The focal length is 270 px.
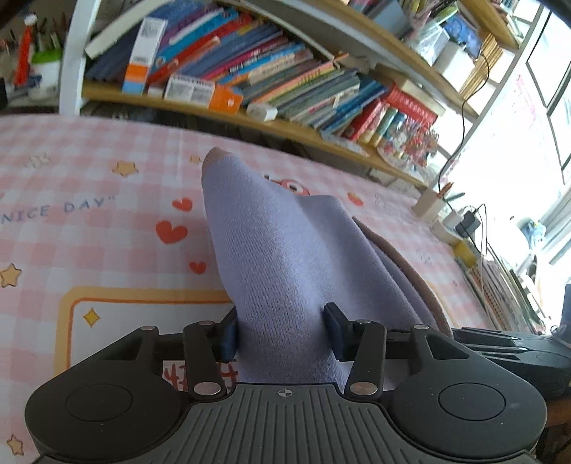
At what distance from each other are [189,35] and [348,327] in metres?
0.530

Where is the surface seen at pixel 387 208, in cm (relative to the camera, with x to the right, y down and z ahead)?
(21.9, -8.1, 54.8)

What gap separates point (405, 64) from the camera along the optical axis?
20.15 inches

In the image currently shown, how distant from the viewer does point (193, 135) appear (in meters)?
0.415

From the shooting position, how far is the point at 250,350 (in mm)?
116

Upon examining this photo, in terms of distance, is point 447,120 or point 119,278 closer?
point 119,278

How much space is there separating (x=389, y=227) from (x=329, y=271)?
0.364 m

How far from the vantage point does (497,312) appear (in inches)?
16.48

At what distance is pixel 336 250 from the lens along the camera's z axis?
0.191 metres

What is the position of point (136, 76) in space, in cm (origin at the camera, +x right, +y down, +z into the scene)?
(-26.0, -29.5, 34.0)

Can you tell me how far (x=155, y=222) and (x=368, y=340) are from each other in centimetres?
24.5

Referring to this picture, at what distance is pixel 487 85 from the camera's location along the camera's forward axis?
498 mm

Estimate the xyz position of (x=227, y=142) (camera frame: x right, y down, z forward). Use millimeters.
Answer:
(-105, -184, 444)

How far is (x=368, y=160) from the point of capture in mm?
607

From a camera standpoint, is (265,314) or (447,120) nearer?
(265,314)

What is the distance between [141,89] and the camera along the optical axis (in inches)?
14.22

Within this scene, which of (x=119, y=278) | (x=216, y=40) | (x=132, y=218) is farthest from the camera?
(x=216, y=40)

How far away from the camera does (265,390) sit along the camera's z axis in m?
0.060

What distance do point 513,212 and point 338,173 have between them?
2.066 m

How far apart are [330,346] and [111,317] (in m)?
0.164

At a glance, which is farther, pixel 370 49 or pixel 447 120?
pixel 447 120

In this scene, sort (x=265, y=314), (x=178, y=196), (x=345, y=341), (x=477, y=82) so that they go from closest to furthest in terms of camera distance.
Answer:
(x=345, y=341) < (x=265, y=314) < (x=178, y=196) < (x=477, y=82)

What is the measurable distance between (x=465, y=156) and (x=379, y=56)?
38.2 cm
